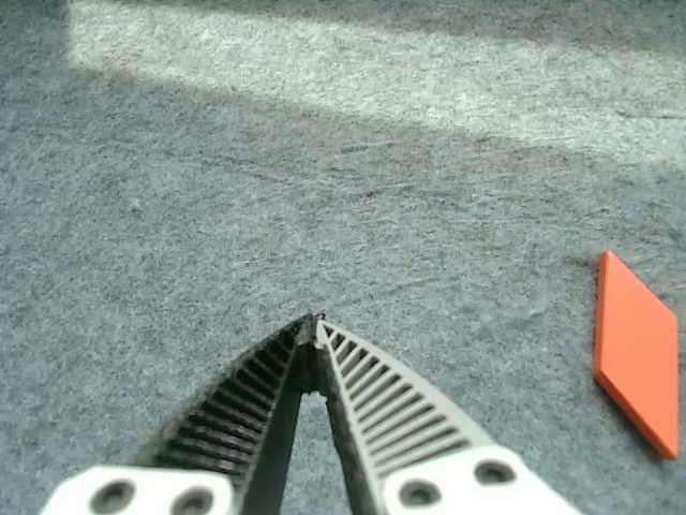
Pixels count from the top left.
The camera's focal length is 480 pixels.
What's nearer the camera in this picture, the spot at pixel (586, 416) or the spot at pixel (285, 303)?
a. the spot at pixel (285, 303)
b. the spot at pixel (586, 416)
b
Which of the spot at pixel (549, 379) or the spot at pixel (135, 170) is the shorter distance from the camera?
a. the spot at pixel (135, 170)
b. the spot at pixel (549, 379)
b
Which object, the orange parallelogram near (640, 350) or the spot at pixel (360, 121), has more distance to the camera?
a. the spot at pixel (360, 121)
b. the orange parallelogram near (640, 350)
a
Could you work out the distance between the orange parallelogram near (640, 350) and the spot at pixel (285, 303)?
a. 9.1 cm
b. 18.8 cm
c. 13.1 cm
c
From the camera, how far is the spot at pixel (62, 372)?
a. 19.5 cm
b. 41.0 cm
a
Is the spot at pixel (180, 114) in excess of 20 cm from the lens?
a. No
b. Yes
b
How far from the spot at pixel (360, 121) is the spot at pixel (62, 372)?
a. 30.2 cm
b. 16.9 cm
b
